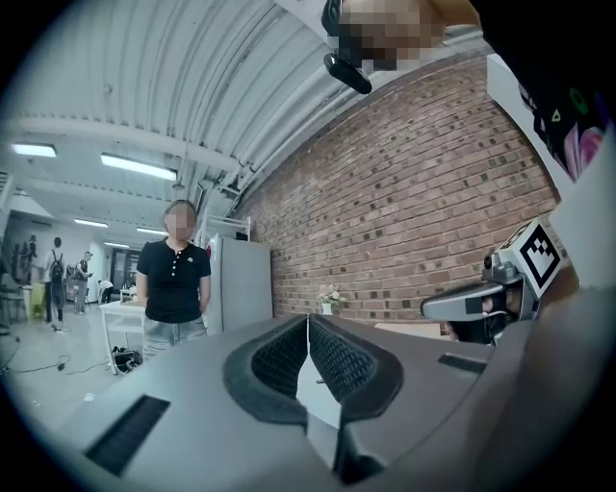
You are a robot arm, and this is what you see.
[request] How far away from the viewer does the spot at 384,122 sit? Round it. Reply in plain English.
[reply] 3 ft, roughly.
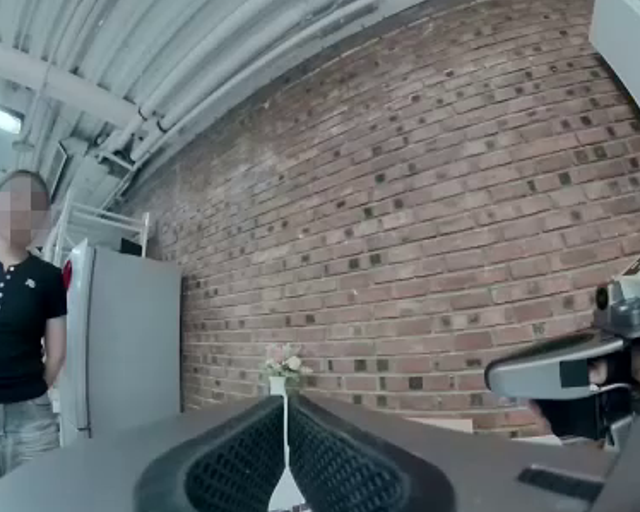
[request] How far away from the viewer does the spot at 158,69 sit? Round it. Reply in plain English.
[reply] 5 ft, roughly.
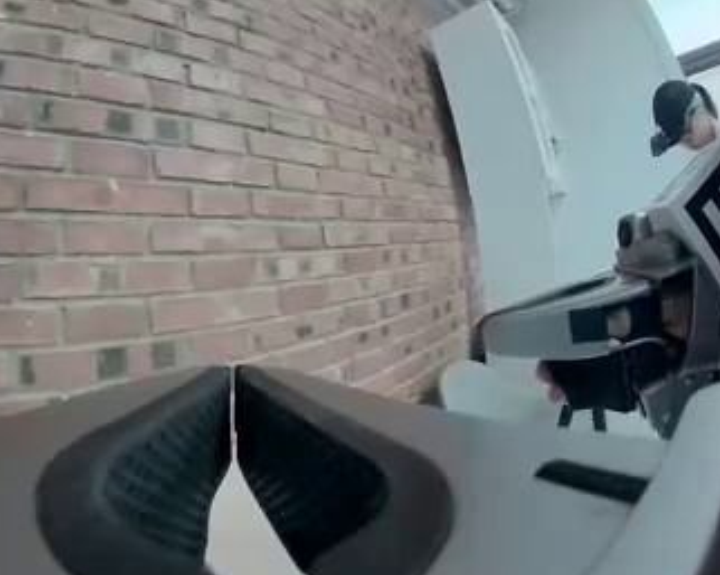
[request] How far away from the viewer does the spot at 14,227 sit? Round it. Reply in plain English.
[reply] 1 ft, roughly.
